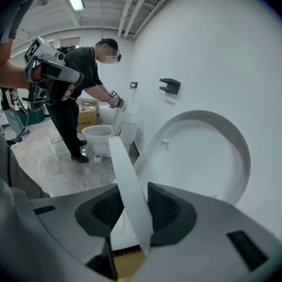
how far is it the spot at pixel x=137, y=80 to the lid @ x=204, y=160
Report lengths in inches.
approx 63.1 inches

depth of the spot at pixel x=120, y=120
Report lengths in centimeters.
Estimated at 93.1 centimeters.

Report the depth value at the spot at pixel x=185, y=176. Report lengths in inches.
That's 9.5 inches.

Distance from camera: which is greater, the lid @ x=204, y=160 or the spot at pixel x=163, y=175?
Looks like the spot at pixel x=163, y=175.

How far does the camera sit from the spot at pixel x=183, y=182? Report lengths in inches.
I'd say 9.6 inches.

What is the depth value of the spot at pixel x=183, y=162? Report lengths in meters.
Somewhere near 0.258 meters.

